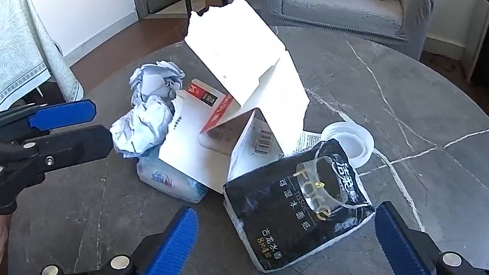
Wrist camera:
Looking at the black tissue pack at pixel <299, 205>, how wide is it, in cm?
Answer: Roughly 7.3 centimetres
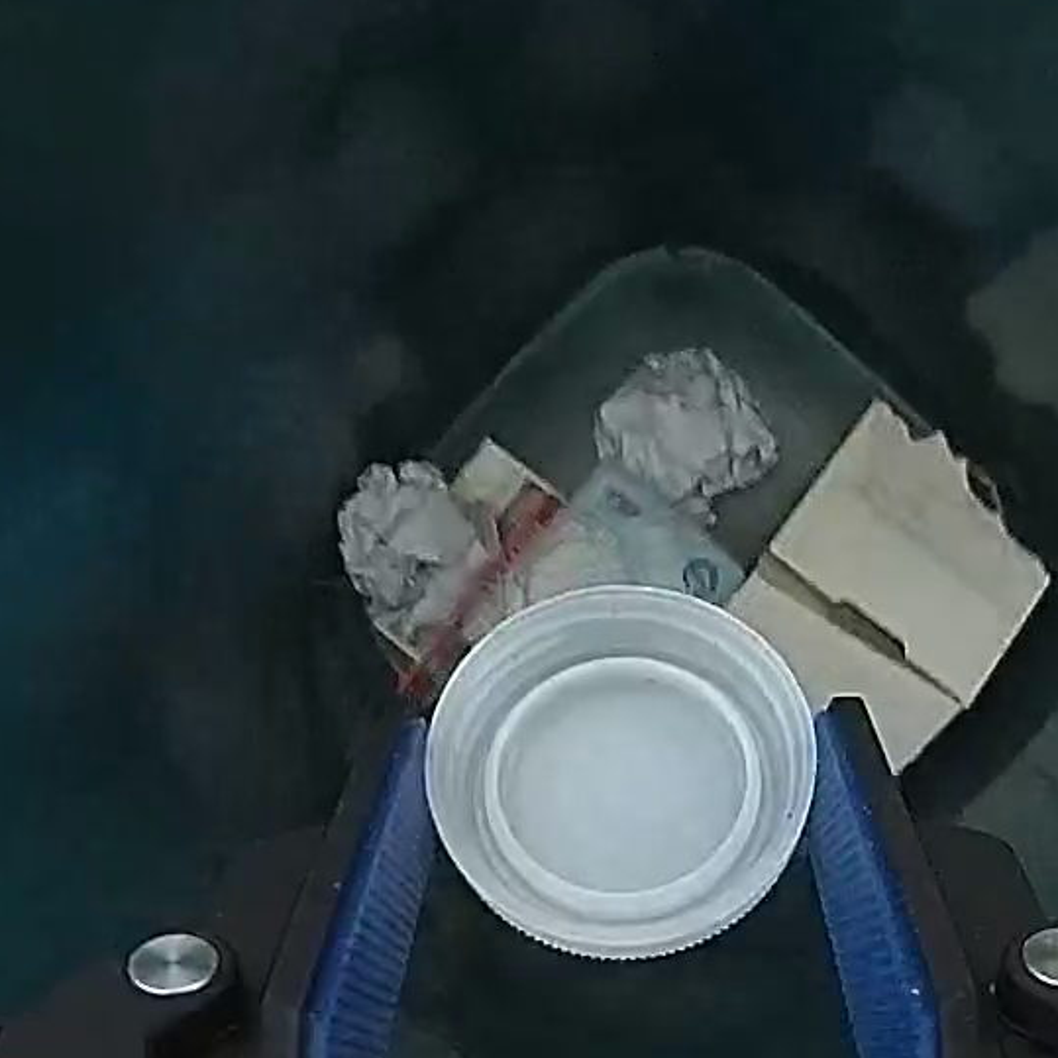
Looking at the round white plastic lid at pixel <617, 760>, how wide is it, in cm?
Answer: Roughly 4.1 centimetres
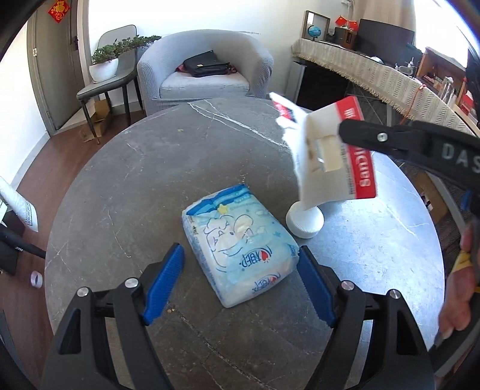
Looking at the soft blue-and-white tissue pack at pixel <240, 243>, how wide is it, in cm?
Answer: Roughly 5.9 centimetres
